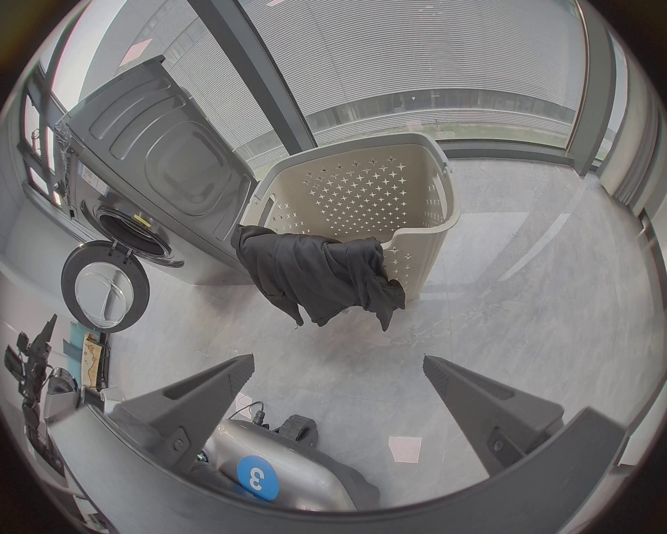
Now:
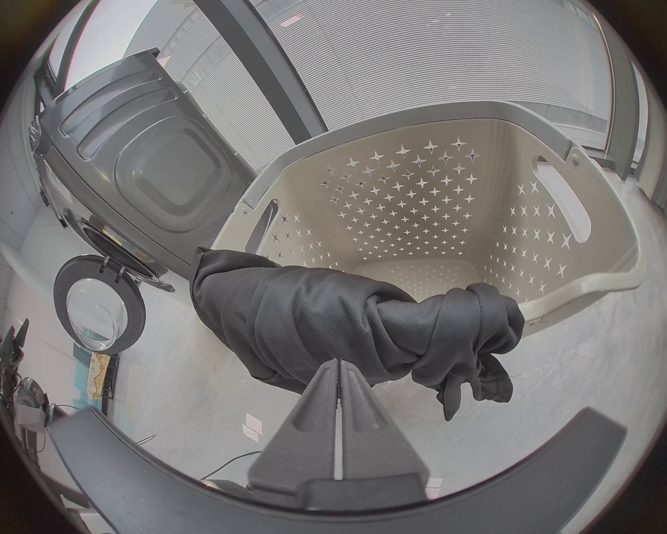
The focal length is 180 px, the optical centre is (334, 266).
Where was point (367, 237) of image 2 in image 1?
[336, 218]
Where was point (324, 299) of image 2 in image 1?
[306, 243]
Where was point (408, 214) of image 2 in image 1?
[363, 202]
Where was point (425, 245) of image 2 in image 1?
[378, 224]
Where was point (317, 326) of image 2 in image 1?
[304, 254]
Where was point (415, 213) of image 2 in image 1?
[367, 202]
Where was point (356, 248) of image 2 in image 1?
[328, 226]
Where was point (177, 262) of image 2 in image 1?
[196, 238]
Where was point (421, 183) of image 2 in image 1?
[369, 183]
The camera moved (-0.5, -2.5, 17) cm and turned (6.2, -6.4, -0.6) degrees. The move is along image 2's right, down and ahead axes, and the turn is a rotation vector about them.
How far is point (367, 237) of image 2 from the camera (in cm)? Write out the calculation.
Match in image 1: (336, 218)
Lens distortion: small
With the camera's turn undone = (336, 218) rotated by (-6.2, 6.4, 0.6) degrees = (356, 238)
Disparity in x = 356 - 367 = -11 px
Pixels from centre = 356 - 334 = 22 px
Depth = (focal length * move right - pixels from centre * move ahead) / disparity = (180 * (-0.5) - 22 * 17) / (-11) = (-90 - 374) / (-11) = -464 / (-11) = 42.2 cm
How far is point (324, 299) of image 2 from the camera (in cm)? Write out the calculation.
Match in image 1: (306, 243)
Lens distortion: small
With the camera's turn undone = (306, 243) rotated by (-6.2, 6.4, 0.6) degrees = (327, 263)
Disparity in y = 263 - 299 = -36 px
Pixels from centre = 263 - 266 = -3 px
Depth = (focal length * move down - pixels from centre * move ahead) / disparity = (180 * (-2.5) - (-3) * 17) / (-36) = (-450 - (-51)) / (-36) = -399 / (-36) = 11.1 cm
